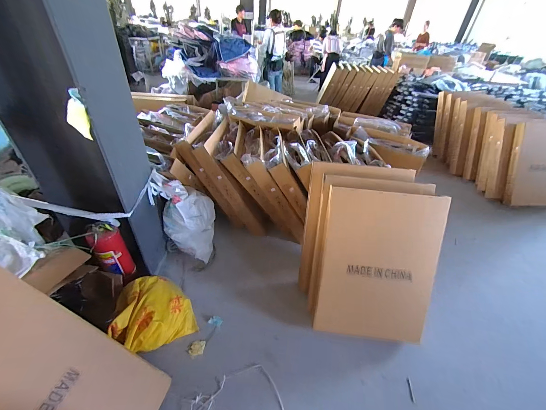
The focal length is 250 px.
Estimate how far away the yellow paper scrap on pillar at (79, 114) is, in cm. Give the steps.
Opposite edges: (72, 87), (90, 140)
Actual span ≈ 21.9 cm
Apparent span = √((90 − 72)² + (140 − 87)²) = 56 px
Distance from the camera = focal length × actual span / apparent span = 250 × 21.9 / 56 = 97.8 cm
